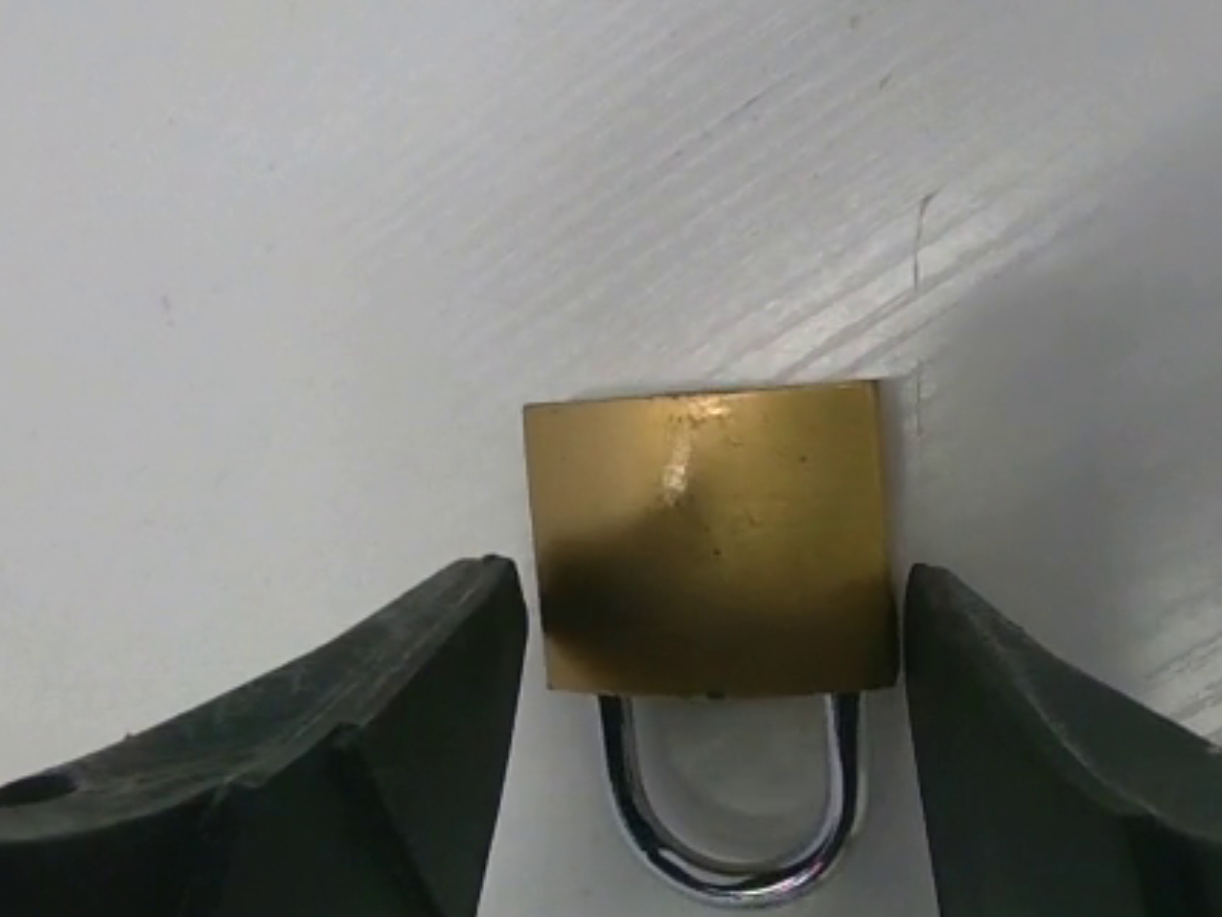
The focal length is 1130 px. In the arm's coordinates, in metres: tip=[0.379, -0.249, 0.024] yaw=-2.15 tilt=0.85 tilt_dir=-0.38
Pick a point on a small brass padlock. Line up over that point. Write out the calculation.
Small brass padlock: pixel (708, 521)
Where the gripper would land: (708, 581)
Gap right in the picture: about 0.000 m
Gap up in the picture: about 0.009 m
Picture right, in the arm's axes = (cos(yaw), sin(yaw)) = (cos(-2.15), sin(-2.15)) = (-0.547, -0.837)
Picture up, in the arm's axes = (-sin(yaw), cos(yaw)) = (0.837, -0.547)
Move = gap right * picture right + gap up * picture up = 0.000 * (-0.547, -0.837) + 0.009 * (0.837, -0.547) = (0.008, -0.005) m
Goal = tip + move = (0.379, -0.249) + (0.008, -0.005) = (0.387, -0.254) m
Length of the move = sqrt(0.008^2 + (-0.005)^2) = 0.009 m
Lined up already (within 0.02 m)? 0.009 < 0.02, so yes
